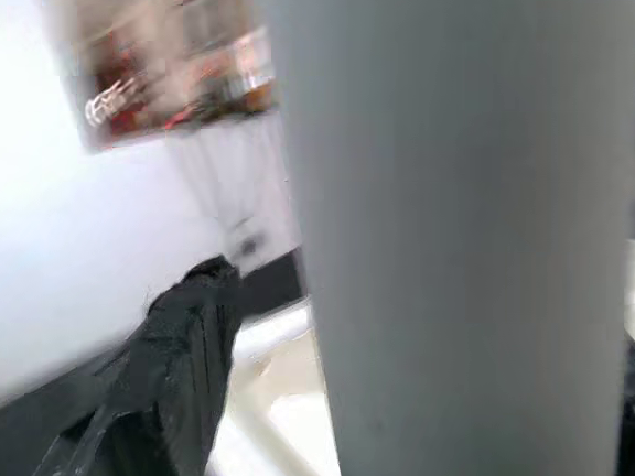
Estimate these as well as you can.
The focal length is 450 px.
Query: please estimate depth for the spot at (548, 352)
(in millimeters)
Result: Approximately 45 mm.
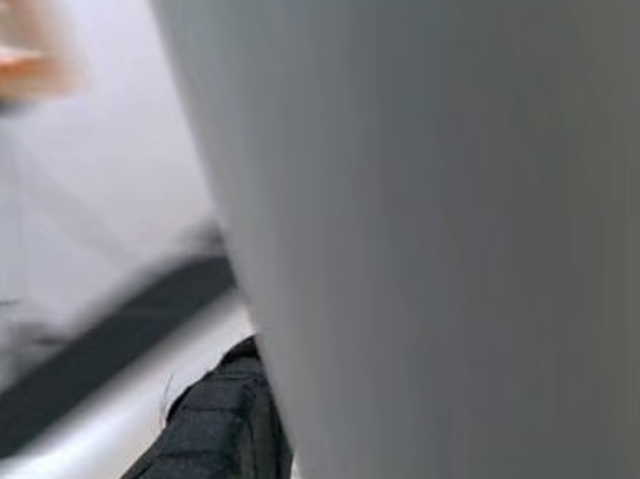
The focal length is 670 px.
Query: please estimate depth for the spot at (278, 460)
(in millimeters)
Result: Approximately 80 mm.
